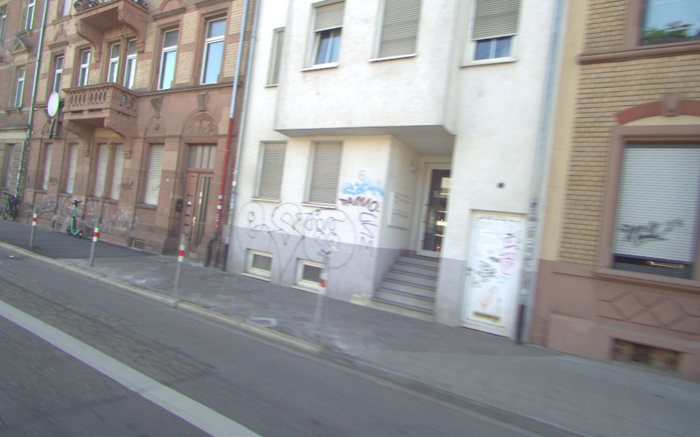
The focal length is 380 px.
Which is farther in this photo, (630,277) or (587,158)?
(587,158)

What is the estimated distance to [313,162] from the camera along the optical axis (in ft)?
29.5

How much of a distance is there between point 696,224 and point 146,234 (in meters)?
13.0

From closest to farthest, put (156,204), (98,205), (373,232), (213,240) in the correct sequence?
1. (373,232)
2. (213,240)
3. (156,204)
4. (98,205)

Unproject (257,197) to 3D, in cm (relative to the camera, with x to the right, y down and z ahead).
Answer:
(-238, -51, 976)

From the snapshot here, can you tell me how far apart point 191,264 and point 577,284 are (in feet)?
29.2

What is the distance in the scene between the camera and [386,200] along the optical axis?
26.0 ft

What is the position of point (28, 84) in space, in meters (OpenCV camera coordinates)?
(-14.42, -5.76, 17.09)

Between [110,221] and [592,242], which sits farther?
[110,221]

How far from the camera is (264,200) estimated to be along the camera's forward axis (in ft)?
30.8

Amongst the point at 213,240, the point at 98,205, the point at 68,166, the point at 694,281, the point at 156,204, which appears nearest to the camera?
the point at 694,281

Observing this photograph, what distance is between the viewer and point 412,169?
8.87 meters

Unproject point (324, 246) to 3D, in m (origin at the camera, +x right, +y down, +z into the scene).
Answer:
(-0.57, 0.61, 8.42)

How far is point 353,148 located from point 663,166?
5327mm

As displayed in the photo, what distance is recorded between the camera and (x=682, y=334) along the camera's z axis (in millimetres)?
5342

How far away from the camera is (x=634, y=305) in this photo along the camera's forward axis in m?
5.64

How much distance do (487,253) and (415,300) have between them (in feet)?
5.34

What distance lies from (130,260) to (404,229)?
278 inches

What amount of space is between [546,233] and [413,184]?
3.42m

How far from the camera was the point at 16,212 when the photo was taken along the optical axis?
53.2 feet

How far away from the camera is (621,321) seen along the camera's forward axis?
571 cm

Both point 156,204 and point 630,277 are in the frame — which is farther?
point 156,204

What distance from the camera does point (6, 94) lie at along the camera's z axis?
18201 mm
